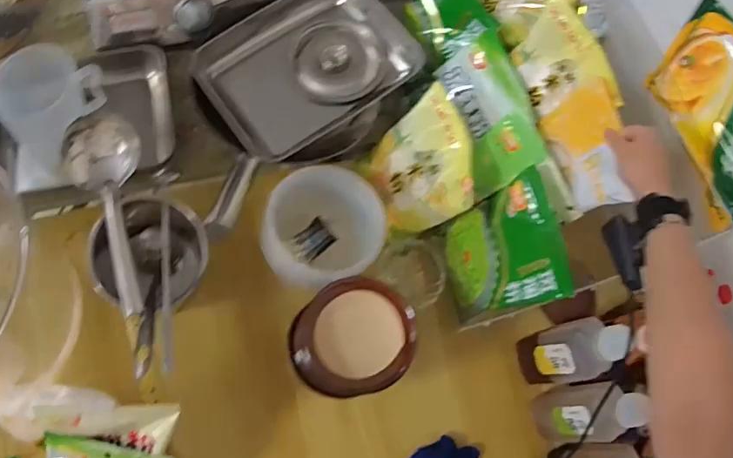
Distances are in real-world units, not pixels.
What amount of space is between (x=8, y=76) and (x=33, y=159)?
11.4 centimetres

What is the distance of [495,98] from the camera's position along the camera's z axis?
68.3 centimetres

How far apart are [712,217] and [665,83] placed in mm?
191

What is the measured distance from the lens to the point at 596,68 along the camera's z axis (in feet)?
1.936

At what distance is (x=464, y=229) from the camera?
687 millimetres

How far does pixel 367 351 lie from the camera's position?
559 mm

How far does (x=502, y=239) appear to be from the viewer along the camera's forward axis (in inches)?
24.73

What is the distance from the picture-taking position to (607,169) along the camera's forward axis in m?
0.570

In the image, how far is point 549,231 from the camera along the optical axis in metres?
0.591

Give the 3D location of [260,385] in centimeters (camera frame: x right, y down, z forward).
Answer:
(-13.0, 19.6, 64.3)

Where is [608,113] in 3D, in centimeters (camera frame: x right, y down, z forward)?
(29.0, -13.5, 57.8)

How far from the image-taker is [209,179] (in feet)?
1.928

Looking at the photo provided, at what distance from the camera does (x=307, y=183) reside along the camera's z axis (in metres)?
0.624

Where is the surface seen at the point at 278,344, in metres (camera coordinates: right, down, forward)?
(-0.110, 0.148, 0.668)

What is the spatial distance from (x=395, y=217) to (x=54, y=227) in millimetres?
442

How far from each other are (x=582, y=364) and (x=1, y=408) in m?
0.661
